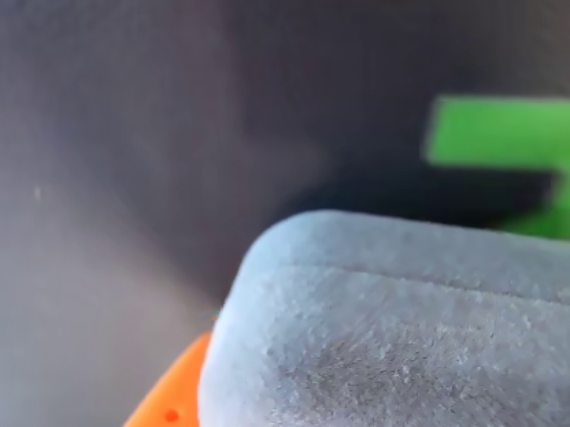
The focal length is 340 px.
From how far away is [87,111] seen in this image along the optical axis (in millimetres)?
98

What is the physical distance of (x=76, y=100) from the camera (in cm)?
9.7

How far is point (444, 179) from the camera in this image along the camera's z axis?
111 mm

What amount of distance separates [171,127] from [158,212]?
0.03 m

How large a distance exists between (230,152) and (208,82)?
0.02 meters

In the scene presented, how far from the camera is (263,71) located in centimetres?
9.7

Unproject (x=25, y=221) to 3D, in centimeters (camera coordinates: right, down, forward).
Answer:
(-9.7, 0.3, 11.3)

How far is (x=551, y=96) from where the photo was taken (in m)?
0.10

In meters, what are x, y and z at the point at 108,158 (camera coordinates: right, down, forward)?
(-0.059, -0.018, 0.105)

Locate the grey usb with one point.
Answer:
[448, 390]

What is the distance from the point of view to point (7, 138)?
3.96 inches

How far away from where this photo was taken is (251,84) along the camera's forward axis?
0.320ft

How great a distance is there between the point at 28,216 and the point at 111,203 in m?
0.03

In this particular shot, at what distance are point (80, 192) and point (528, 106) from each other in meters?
0.14

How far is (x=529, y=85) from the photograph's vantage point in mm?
100
